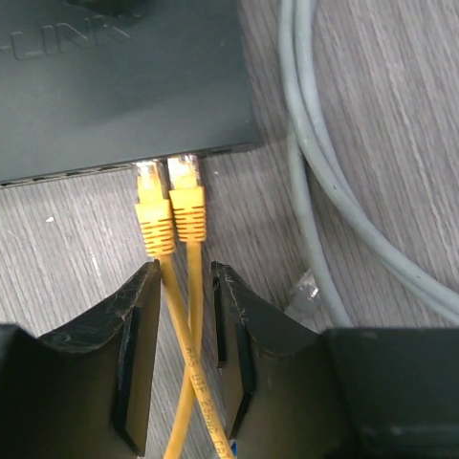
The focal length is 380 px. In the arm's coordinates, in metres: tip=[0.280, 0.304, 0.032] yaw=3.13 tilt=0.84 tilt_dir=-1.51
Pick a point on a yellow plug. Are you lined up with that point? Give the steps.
Yellow plug: pixel (154, 209)
Where the gripper would land, going straight down: (187, 271)
Error right in the picture ~ -0.012 m
Error up in the picture ~ 0.025 m
Picture right, in the arm's axes = (cos(yaw), sin(yaw)) = (cos(3.13), sin(3.13)) = (-1.000, 0.012)
Picture up, in the arm's axes = (-sin(yaw), cos(yaw)) = (-0.012, -1.000)
Move = error right * picture right + error up * picture up = -0.012 * (-1.000, 0.012) + 0.025 * (-0.012, -1.000) = (0.012, -0.025) m
Target = tip + move = (0.280, 0.304) + (0.012, -0.025) = (0.292, 0.279) m
Distance to move = sqrt(0.012**2 + (-0.025)**2) = 0.028 m
Lined up (within 0.02 m)? 0.028 >= 0.02, so no
